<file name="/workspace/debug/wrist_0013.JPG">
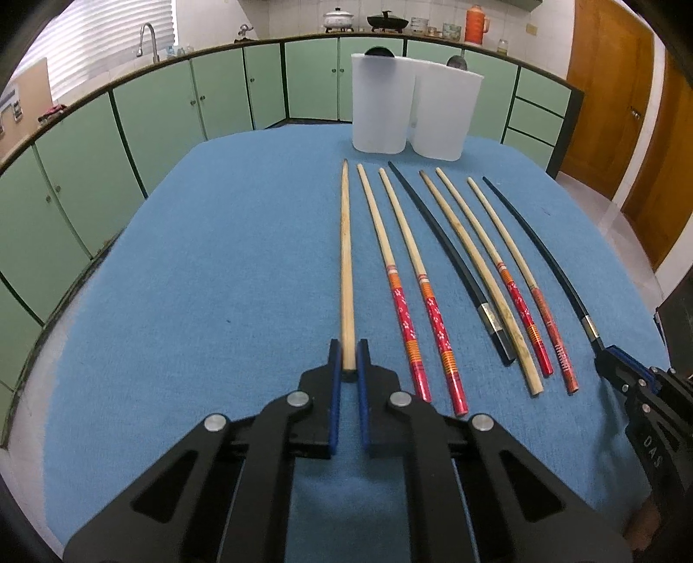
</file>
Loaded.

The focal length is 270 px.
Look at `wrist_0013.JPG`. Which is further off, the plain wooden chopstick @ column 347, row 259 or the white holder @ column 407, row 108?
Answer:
the white holder
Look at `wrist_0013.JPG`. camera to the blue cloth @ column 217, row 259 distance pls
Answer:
~17.9cm
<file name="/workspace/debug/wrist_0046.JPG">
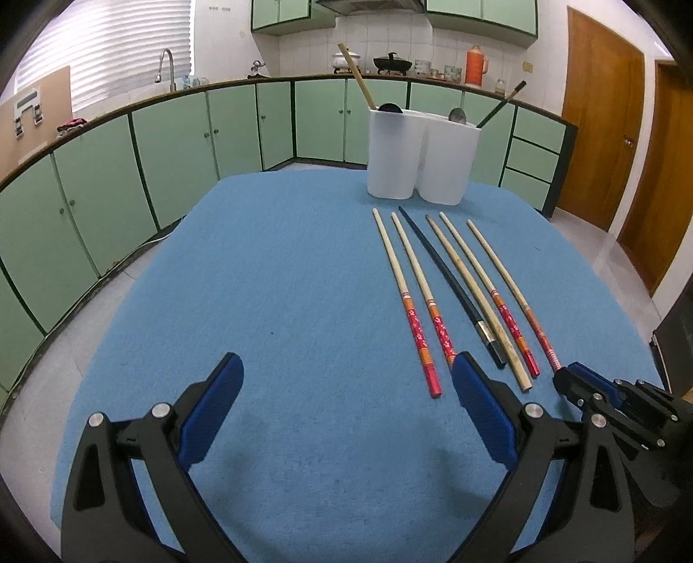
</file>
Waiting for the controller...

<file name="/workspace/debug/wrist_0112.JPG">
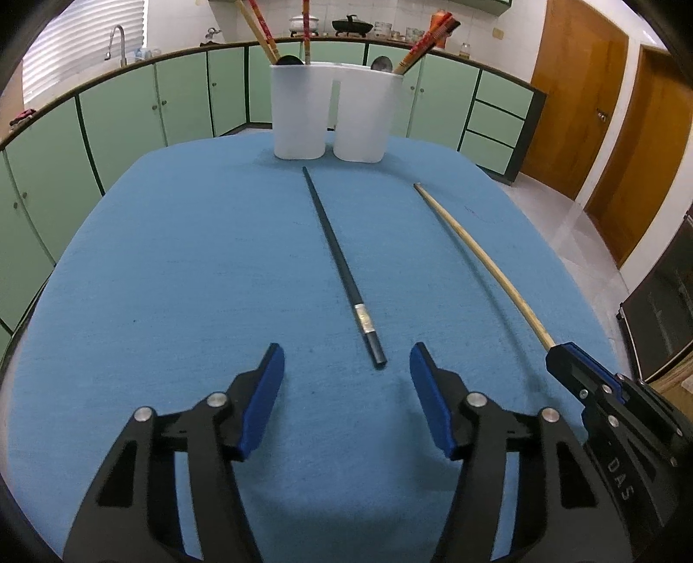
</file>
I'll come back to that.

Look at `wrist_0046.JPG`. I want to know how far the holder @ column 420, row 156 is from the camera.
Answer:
~31.3cm
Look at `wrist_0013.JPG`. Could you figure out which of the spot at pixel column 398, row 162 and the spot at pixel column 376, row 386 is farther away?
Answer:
the spot at pixel column 398, row 162
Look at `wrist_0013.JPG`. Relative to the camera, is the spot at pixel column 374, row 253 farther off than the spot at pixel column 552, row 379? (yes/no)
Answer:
yes
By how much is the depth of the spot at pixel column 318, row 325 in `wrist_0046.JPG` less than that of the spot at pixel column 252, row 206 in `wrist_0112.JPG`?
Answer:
4.0cm
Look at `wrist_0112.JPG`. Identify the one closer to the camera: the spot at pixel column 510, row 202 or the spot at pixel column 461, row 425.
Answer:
the spot at pixel column 461, row 425
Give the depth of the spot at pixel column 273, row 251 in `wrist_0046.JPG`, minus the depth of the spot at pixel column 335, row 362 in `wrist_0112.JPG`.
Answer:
11.4cm
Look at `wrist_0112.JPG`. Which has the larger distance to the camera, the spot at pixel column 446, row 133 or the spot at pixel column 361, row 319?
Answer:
the spot at pixel column 446, row 133
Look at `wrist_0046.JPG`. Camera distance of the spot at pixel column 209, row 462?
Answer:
~10.9cm
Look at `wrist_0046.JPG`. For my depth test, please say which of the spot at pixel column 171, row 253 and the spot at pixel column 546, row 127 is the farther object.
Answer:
the spot at pixel column 546, row 127
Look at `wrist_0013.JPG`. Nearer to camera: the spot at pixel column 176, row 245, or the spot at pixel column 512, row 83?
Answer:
the spot at pixel column 176, row 245
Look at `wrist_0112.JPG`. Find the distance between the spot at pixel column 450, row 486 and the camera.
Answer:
~9.8cm
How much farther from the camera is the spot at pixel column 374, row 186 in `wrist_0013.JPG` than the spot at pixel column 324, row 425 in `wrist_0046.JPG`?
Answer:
10.7cm
